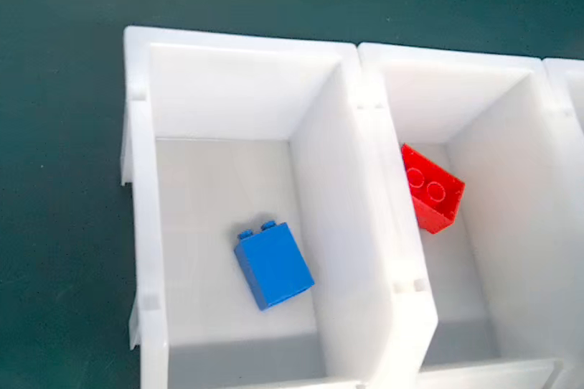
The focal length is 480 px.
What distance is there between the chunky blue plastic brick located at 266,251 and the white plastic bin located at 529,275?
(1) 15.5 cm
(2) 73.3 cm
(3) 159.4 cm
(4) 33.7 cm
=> (1)
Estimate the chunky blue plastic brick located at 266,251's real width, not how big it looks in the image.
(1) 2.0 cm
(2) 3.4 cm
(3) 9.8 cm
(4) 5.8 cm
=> (2)
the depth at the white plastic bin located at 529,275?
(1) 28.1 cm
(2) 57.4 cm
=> (1)
